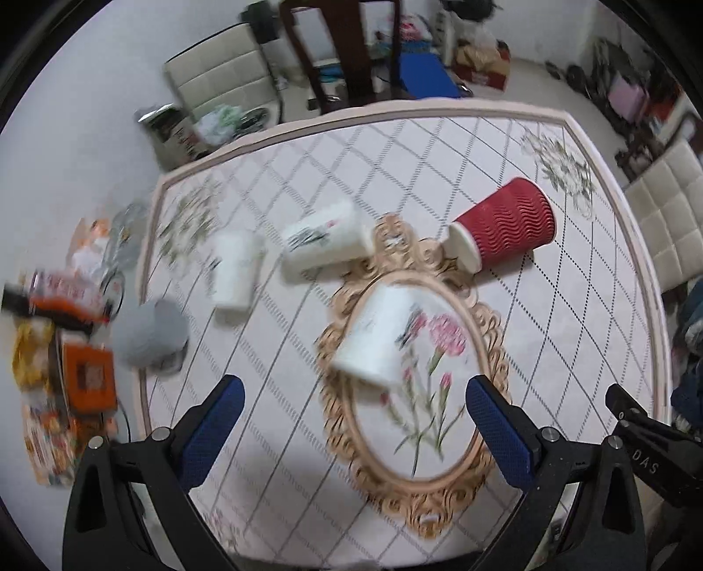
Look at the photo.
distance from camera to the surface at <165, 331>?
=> around 282 millimeters
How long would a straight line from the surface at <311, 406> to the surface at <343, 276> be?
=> around 160 millimeters
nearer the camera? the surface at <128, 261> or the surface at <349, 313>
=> the surface at <349, 313>
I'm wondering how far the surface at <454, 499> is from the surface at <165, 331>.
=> around 413 millimeters
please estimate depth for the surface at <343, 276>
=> around 325 millimeters
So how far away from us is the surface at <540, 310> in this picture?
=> around 279 millimeters
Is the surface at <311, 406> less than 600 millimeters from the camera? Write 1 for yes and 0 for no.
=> 1
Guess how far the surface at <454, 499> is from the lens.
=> around 238 millimeters
